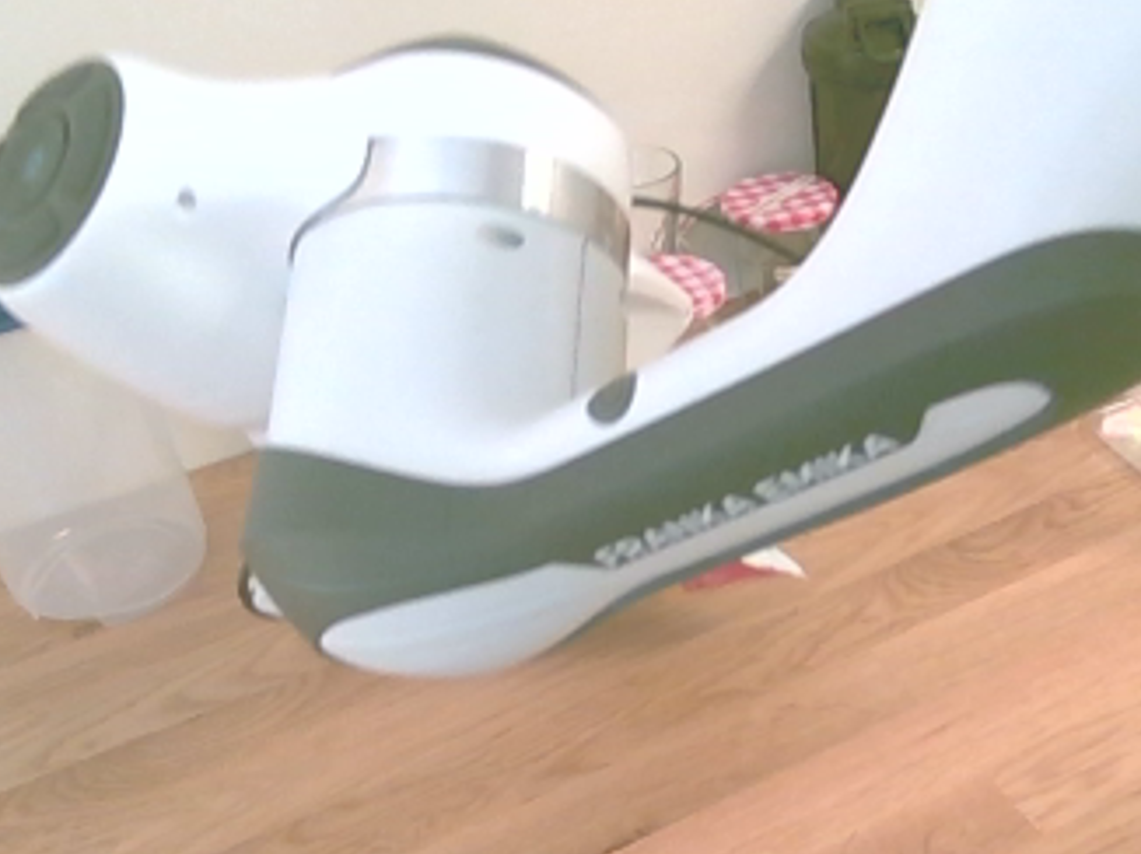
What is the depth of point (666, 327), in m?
0.574
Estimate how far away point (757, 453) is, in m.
0.291
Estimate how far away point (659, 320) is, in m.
0.567
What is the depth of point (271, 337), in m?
0.407
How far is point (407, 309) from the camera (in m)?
0.350
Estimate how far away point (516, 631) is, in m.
0.355
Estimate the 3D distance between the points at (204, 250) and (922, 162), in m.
0.213
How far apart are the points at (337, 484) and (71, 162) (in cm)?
11.7
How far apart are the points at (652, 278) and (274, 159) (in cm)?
19.6
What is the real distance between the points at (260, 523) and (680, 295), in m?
0.250
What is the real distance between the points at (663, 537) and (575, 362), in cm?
6.7
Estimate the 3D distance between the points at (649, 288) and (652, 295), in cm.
0.7
